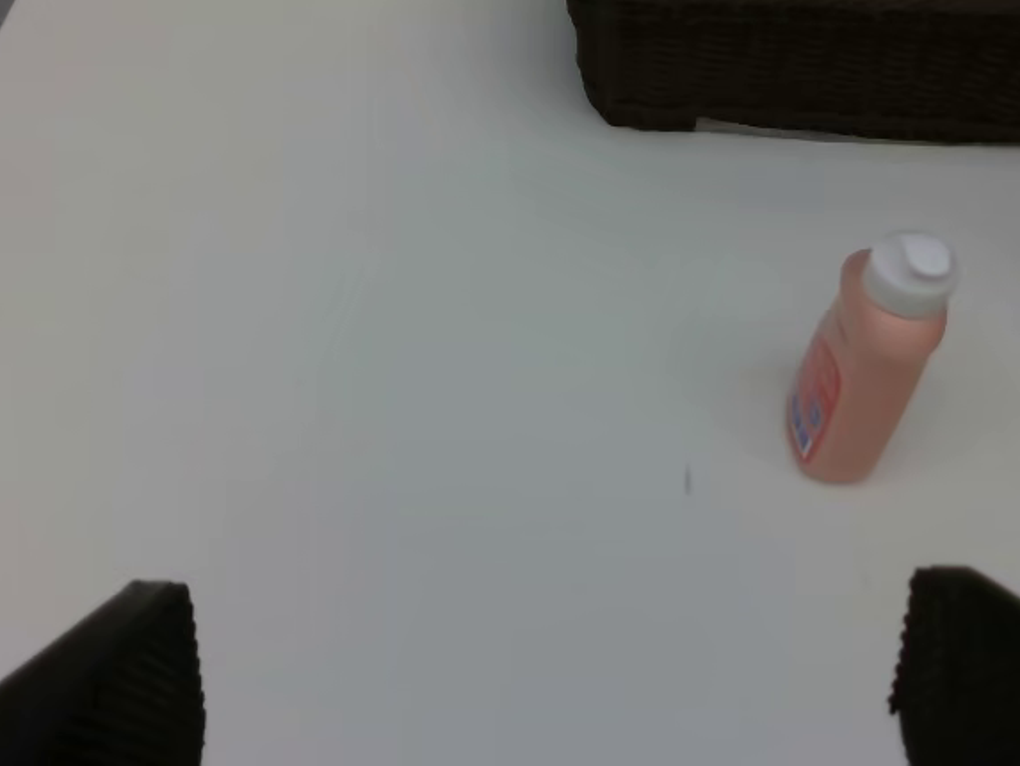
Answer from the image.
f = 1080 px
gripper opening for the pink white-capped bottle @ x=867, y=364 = 0.04 meters.
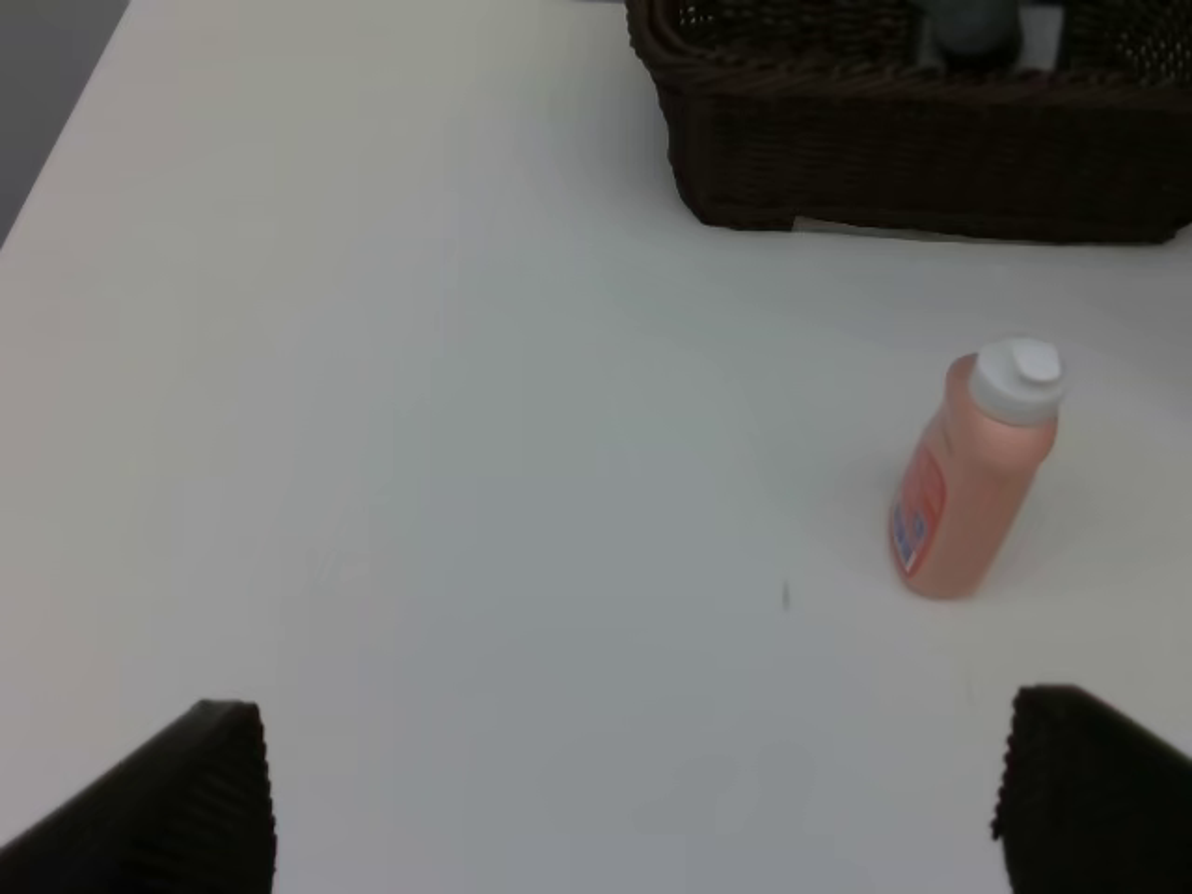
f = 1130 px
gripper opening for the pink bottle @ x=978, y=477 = 0.04 meters.
